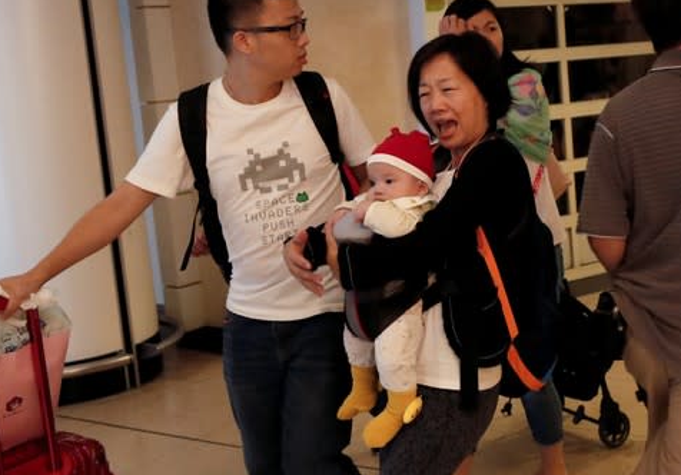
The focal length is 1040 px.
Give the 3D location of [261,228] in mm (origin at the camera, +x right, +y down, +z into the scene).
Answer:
(-190, -22, 2516)

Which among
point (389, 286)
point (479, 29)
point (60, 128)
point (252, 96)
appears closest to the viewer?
point (389, 286)

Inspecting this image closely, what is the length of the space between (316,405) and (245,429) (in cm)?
23

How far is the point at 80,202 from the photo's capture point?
5125mm

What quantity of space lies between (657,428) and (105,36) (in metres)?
3.77

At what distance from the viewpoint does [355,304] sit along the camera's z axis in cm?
220

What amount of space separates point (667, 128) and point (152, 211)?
4.74 m

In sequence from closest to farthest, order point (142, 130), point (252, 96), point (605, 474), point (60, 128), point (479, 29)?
point (252, 96) < point (479, 29) < point (605, 474) < point (60, 128) < point (142, 130)

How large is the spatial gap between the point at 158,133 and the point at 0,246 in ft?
9.15

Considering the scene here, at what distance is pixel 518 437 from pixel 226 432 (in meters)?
1.31

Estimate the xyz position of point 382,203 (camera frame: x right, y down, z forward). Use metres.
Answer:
(0.08, -0.07, 2.08)

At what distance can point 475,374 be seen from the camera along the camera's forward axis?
2148mm

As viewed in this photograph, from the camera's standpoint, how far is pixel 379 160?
2.14 meters

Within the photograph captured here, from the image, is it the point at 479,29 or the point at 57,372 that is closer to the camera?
the point at 57,372

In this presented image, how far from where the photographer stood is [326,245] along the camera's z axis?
89.0 inches

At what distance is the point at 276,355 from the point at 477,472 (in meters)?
1.53

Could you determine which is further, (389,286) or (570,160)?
(570,160)

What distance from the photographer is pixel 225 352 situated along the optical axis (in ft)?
8.80

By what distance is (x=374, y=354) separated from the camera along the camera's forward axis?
2.29 meters

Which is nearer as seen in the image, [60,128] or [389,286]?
[389,286]

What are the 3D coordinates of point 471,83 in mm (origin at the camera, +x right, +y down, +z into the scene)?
(271, -319, 2157)

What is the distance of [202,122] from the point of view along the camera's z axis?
2.52m

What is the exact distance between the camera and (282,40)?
2.46m
